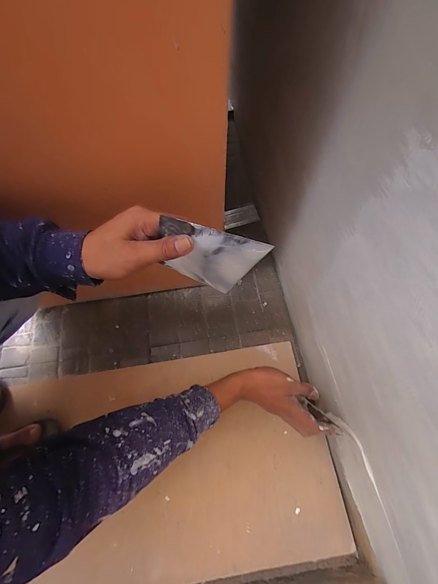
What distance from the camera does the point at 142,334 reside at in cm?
56.1

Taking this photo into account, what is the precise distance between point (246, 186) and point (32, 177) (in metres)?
1.005

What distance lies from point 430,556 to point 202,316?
44.1 centimetres

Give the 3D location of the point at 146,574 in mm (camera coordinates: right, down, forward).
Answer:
(-108, 419, 409)

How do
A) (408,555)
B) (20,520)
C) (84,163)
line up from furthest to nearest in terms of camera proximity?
1. (84,163)
2. (408,555)
3. (20,520)

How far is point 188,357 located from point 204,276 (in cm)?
25.0

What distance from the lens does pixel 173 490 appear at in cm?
44.9

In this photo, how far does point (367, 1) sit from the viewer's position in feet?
0.722

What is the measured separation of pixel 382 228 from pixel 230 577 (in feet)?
1.750

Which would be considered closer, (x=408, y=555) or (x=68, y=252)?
(x=68, y=252)

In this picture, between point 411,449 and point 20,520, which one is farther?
point 411,449

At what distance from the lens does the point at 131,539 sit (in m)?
0.425

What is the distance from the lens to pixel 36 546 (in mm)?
238

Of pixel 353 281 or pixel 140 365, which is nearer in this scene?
pixel 353 281

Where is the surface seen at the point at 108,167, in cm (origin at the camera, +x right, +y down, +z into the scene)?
(-46.7, -52.6, 116.4)

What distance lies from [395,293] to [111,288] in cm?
46.9

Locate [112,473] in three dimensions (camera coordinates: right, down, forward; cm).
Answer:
(-11.7, 19.7, 30.0)

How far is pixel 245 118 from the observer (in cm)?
61.9

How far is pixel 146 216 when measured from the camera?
0.254 metres

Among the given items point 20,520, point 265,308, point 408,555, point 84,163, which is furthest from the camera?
point 84,163

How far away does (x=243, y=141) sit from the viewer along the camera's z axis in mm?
673

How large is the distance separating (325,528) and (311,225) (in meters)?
0.457

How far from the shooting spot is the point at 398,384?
0.878 ft
